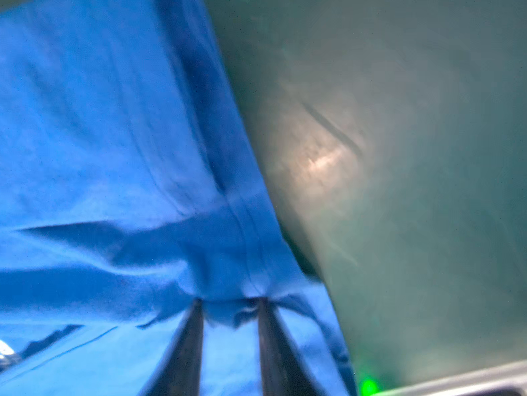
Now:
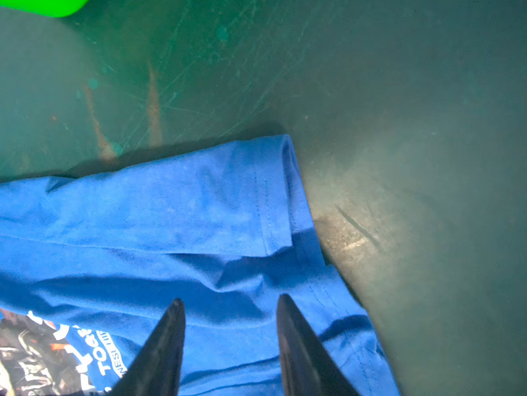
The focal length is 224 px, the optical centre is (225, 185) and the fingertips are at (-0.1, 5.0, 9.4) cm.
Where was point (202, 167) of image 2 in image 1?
[15, 57]
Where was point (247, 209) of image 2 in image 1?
[117, 140]
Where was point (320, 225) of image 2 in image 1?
[272, 135]
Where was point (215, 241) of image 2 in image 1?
[89, 202]
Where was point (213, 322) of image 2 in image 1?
[119, 318]
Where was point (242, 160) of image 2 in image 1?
[80, 32]
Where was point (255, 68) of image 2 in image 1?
out of view
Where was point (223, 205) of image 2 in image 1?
[74, 135]
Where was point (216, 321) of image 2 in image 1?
[122, 316]
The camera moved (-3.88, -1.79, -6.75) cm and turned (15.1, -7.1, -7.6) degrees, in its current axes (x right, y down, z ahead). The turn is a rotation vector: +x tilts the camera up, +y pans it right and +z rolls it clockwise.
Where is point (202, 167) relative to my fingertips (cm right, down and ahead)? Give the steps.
In image 1: (15, 57)
Lens distortion: small
Without the rotation = (15, 57) rotated by (-15.1, 7.1, 7.6) degrees = (92, 115)
Disparity in x = 92 − 202 = -110 px
Pixels from centre = 92 − 225 = -133 px
Depth = (focal length × move right − pixels from centre × move ahead) / disparity = (224 × (-3.88) − (-133) × (-6.75)) / (-110) = (-869.12 − 897.75) / (-110) = -1766.87 / (-110) = 16.1 cm
Right of the camera = (x − centre x) × depth / focal length = (202 − 225) × 16.1 / 224 = -1.7 cm
Down from the camera = (y − centre y) × depth / focal length = (167 − 185) × 16.1 / 224 = -1.3 cm
Offset = (right, down, depth) − fingertips = (-1.7, -1.3, 16.1) − (-0.1, 5.0, 9.4) = (-1.6, -6.3, 6.7) cm
Would the fingertips close on that exact spot? no
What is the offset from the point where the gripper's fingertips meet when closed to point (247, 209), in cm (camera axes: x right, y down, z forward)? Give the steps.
In image 1: (117, 140)
Lens distortion: small
Without the rotation = (117, 140) rotated by (-15.1, 7.1, 7.6) degrees = (154, 189)
Disparity in x = 154 − 247 = -93 px
Pixels from centre = 154 − 225 = -71 px
Depth = (focal length × move right − pixels from centre × move ahead) / disparity = (224 × (-3.88) − (-71) × (-6.75)) / (-93) = (-869.12 − 479.25) / (-93) = -1348.37 / (-93) = 14.5 cm
Right of the camera ≈ 1.4 cm
Down from the camera ≈ 1.4 cm
Offset = (right, down, depth) − fingertips = (1.4, 1.4, 14.5) − (-0.1, 5.0, 9.4) = (1.5, -3.6, 5.1) cm
Would the fingertips close on that exact spot? no
